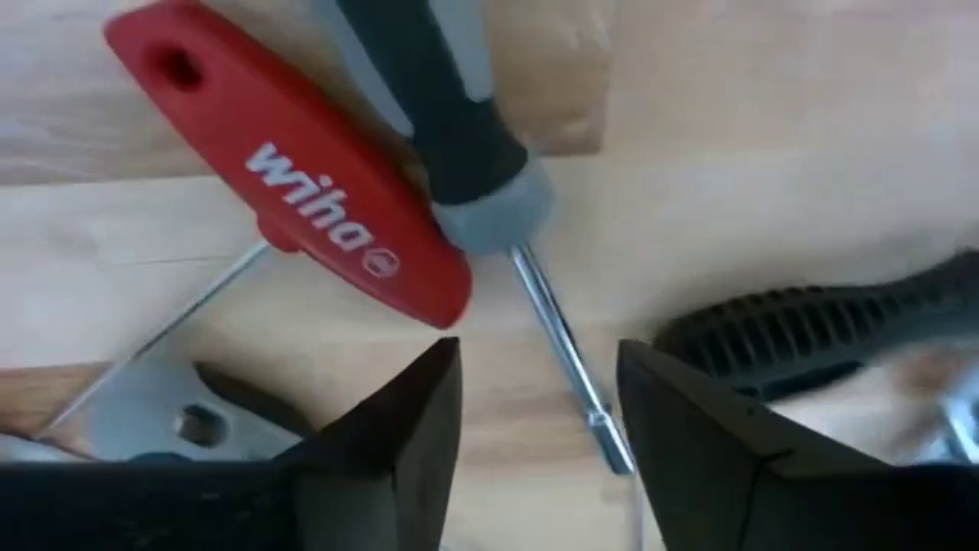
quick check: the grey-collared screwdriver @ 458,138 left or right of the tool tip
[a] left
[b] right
a
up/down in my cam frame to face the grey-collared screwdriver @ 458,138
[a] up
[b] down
a
